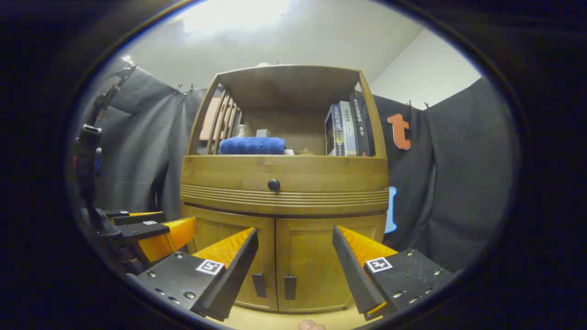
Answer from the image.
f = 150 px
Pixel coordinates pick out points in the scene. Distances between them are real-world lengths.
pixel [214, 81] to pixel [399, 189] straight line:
108.5cm.
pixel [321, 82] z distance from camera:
51.1cm.
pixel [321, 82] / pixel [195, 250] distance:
79.3cm.
